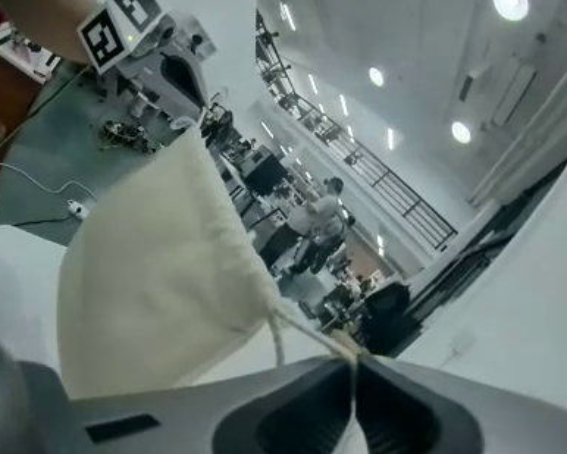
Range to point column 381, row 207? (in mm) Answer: 5963 mm
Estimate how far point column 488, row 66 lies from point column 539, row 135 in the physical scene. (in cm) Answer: 174.8 cm
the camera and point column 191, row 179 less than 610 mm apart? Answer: Yes
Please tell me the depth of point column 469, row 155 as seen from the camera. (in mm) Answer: 4878 mm
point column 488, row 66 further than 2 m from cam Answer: Yes
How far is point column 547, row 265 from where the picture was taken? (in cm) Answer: 39.5 cm
